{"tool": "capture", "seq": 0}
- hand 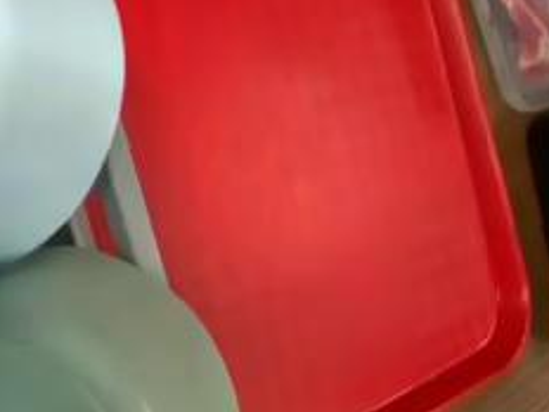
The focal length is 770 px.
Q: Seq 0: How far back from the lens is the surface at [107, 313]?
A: 20.9 cm
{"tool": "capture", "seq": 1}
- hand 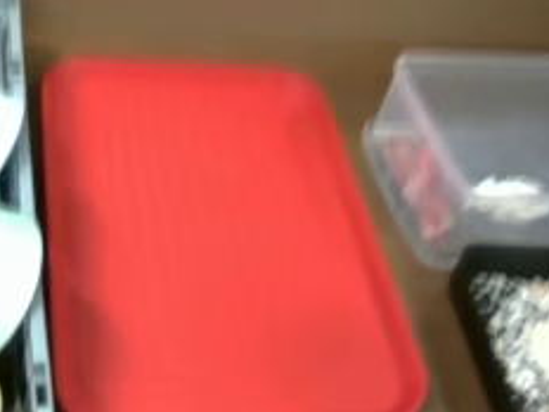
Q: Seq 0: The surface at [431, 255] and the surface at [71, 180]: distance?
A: 31.1 cm
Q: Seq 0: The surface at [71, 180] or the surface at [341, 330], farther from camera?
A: The surface at [341, 330]
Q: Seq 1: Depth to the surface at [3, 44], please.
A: 66.4 cm
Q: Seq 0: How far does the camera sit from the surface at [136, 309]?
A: 21.8 cm
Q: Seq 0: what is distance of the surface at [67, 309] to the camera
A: 20.5 cm
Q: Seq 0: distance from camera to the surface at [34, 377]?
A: 19.4 cm
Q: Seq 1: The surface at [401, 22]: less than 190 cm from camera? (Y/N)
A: Y
